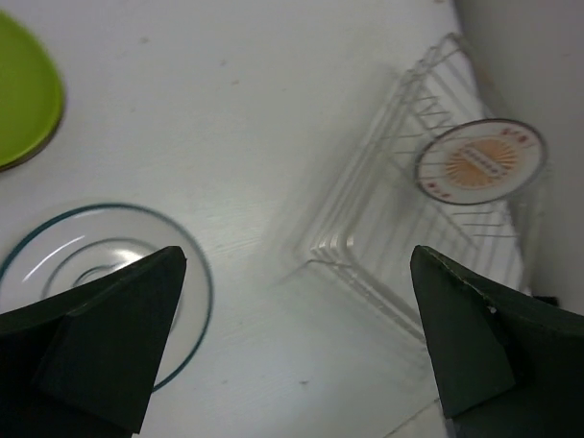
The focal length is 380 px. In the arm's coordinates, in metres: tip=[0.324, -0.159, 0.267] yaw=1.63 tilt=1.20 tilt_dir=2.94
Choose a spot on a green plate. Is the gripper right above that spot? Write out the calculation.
Green plate: pixel (31, 85)
Spot straight below the gripper: (156, 284)
Offset right in the picture: about -0.123 m
Offset up in the picture: about 0.163 m
Picture right, in the arm's axes = (cos(yaw), sin(yaw)) = (cos(1.63), sin(1.63)) = (-0.059, 0.998)
Picture up, in the arm's axes = (-sin(yaw), cos(yaw)) = (-0.998, -0.059)
Move = offset right * picture right + offset up * picture up = -0.123 * (-0.059, 0.998) + 0.163 * (-0.998, -0.059) = (-0.155, -0.132) m
New position = tip + move = (0.324, -0.159) + (-0.155, -0.132) = (0.169, -0.291) m
Distance to move = sqrt((-0.155)^2 + (-0.132)^2) = 0.204 m
Lined up (within 0.02 m)? 0.204 >= 0.02, so no
